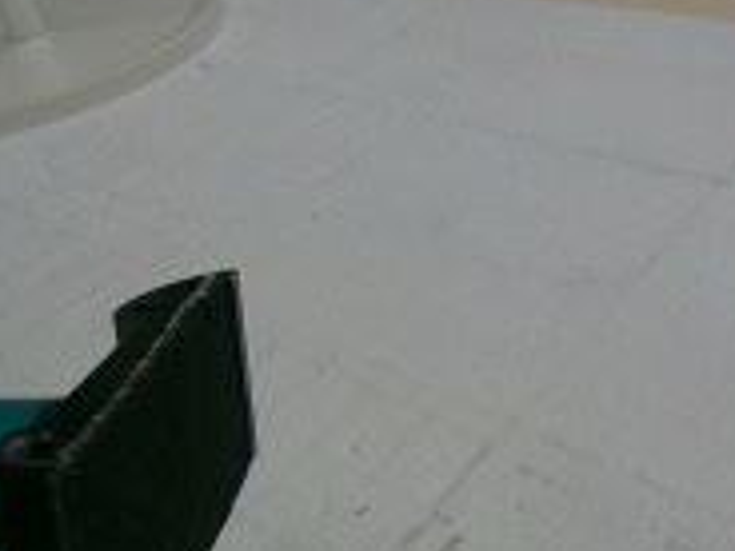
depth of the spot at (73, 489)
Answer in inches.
about 2.7 in
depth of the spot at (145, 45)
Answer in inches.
about 18.0 in
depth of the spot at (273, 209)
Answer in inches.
about 12.7 in
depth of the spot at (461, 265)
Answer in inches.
about 10.6 in
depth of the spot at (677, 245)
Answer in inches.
about 10.0 in
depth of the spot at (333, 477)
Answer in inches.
about 8.4 in
